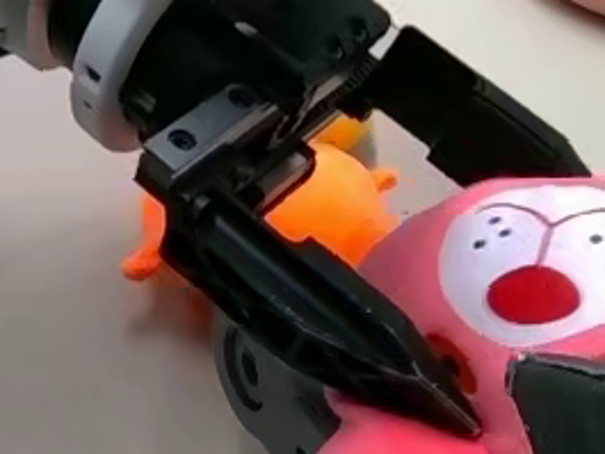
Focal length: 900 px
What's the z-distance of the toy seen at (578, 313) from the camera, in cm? 19.8 cm
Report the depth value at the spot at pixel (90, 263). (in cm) 33.5 cm
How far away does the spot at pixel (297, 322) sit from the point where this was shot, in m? 0.193 m
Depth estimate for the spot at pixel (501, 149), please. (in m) 0.256 m
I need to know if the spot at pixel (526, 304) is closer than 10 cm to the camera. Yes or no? no
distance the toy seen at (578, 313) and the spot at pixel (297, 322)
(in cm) 5.9 cm
